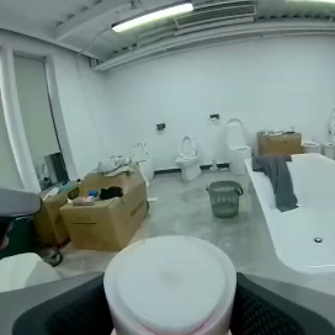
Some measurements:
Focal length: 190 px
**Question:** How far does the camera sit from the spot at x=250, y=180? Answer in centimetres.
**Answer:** The spot at x=250, y=180 sits about 120.5 cm away.

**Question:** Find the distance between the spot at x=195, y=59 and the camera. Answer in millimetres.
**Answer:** About 3381 mm from the camera.

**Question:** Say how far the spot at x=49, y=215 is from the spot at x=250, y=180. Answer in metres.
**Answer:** I'd say 1.799 m.

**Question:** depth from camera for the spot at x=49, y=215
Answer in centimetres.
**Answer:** Looks like 161.1 cm.

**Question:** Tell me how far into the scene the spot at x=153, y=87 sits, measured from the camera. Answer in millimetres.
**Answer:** About 3727 mm.

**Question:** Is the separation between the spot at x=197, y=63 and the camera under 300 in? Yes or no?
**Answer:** yes

